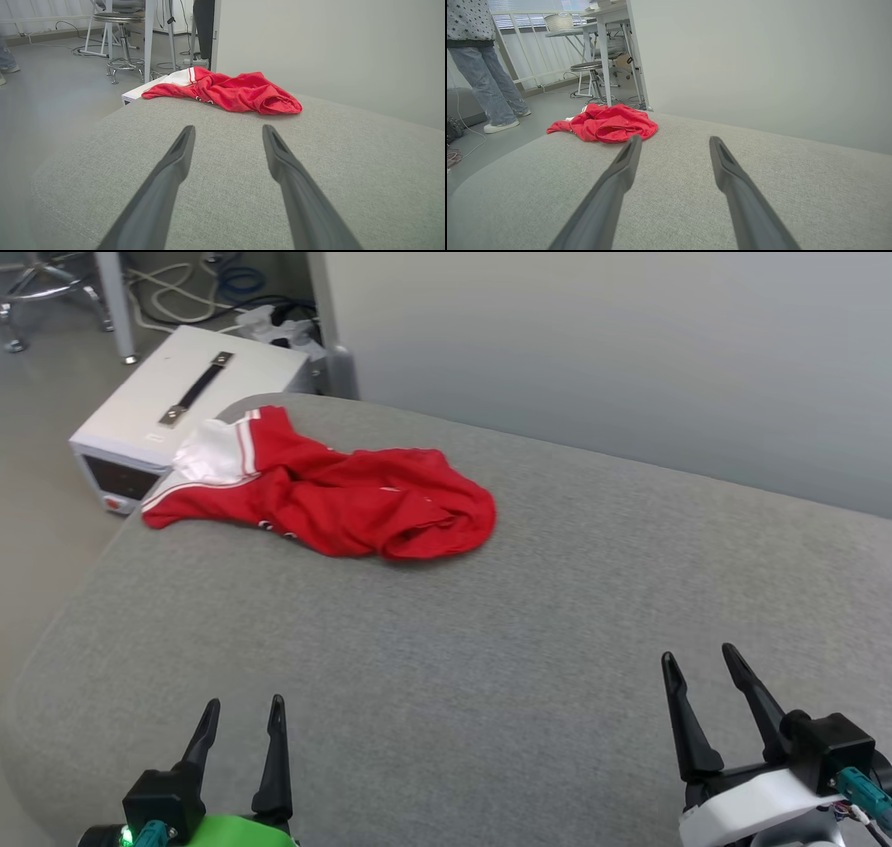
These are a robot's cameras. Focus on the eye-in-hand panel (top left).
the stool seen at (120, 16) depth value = 1103 millimeters
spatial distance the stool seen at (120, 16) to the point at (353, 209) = 1465 millimeters
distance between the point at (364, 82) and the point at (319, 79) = 152 millimeters
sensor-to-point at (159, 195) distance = 63 millimeters
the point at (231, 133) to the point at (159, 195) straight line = 245 millimeters
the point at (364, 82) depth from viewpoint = 614 millimeters
